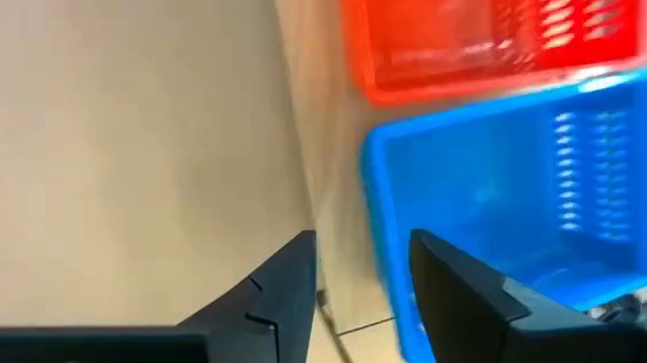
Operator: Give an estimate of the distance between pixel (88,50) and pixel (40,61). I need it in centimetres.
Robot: 2.4 cm
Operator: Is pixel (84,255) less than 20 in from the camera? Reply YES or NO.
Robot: YES
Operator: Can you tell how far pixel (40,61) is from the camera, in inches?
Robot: 8.1 in
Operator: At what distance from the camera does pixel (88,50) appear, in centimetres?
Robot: 21.0 cm
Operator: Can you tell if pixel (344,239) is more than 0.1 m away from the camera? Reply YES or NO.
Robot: YES
